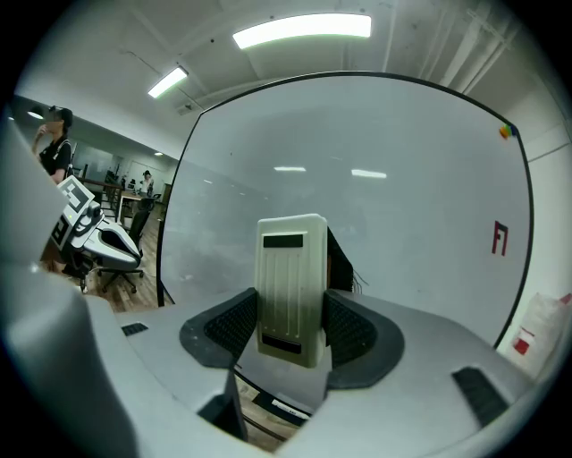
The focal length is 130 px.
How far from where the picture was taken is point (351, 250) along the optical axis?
0.643 feet

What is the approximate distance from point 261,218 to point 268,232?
16.9cm

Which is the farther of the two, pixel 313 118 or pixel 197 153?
pixel 197 153

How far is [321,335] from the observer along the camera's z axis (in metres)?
0.087

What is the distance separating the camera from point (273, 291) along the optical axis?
100 mm

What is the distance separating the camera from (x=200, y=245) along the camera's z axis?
0.362m

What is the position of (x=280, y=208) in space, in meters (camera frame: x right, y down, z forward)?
(-0.013, -0.031, 0.256)

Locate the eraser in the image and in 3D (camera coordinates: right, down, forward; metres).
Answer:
(290, 277), at (0.002, 0.040, 0.098)

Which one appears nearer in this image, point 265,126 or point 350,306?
point 350,306

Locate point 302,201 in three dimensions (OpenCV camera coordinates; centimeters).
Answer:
(2.8, -4.2, 23.8)

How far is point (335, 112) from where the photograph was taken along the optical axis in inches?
8.75

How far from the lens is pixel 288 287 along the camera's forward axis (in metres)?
0.097

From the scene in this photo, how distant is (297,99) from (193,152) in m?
0.464

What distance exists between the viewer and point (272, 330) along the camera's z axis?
96mm

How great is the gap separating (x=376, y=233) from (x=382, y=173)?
0.315 ft

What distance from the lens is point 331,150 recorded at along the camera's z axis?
0.222 metres

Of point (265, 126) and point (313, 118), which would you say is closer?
point (313, 118)

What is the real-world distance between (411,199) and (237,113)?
0.532 meters
